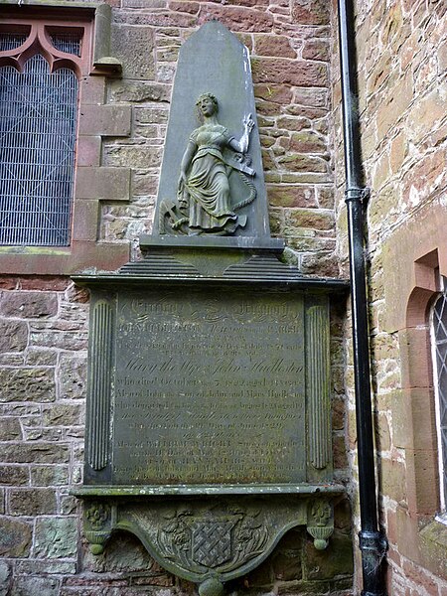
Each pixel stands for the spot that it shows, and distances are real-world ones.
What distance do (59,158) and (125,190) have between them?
2.24 ft

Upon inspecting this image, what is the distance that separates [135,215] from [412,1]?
98.4 inches

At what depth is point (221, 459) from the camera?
431cm

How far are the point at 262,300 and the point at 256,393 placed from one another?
707mm

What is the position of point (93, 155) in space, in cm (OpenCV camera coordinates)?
(-106, -117, 489)

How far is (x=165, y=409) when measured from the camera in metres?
4.32

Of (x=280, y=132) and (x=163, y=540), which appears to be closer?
(x=163, y=540)

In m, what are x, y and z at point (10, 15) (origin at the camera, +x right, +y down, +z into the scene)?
(-1.83, -2.42, 5.12)

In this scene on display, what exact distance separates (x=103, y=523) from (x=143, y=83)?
353 cm

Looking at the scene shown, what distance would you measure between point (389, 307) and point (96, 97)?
2984mm

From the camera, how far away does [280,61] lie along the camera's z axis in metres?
5.25

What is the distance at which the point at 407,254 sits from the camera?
364cm

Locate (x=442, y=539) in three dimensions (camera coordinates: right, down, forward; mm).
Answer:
(1173, 1296, 3201)

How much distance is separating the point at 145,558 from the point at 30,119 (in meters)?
3.64

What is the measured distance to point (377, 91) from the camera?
4215mm

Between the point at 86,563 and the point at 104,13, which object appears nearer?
the point at 86,563

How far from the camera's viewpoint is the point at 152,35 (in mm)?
5188

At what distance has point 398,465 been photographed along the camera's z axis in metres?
3.75

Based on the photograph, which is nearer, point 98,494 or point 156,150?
point 98,494

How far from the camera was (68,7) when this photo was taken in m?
5.11

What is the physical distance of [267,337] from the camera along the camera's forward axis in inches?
177
